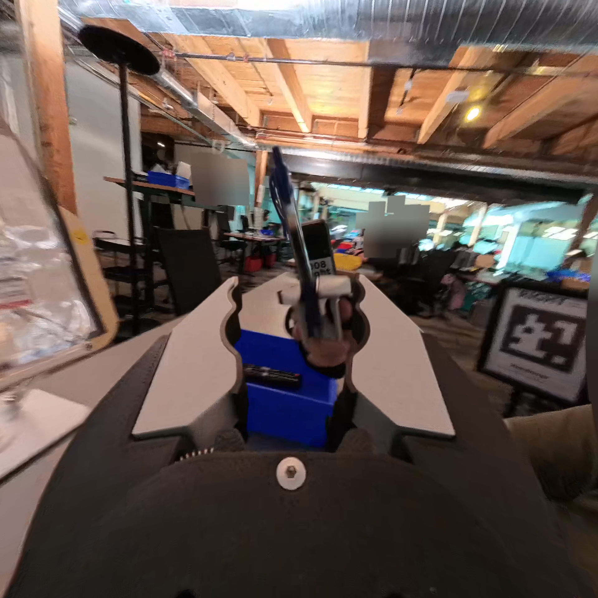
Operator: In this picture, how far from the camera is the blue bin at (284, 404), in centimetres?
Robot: 41.6 centimeters
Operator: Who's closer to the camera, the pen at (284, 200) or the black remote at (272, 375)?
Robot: The pen
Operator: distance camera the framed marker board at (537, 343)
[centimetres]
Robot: 69.7 centimeters
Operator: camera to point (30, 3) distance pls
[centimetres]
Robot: 188.3 centimeters
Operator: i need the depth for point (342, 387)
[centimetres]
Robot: 62.6 centimeters
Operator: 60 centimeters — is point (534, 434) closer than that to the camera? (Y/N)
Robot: Y
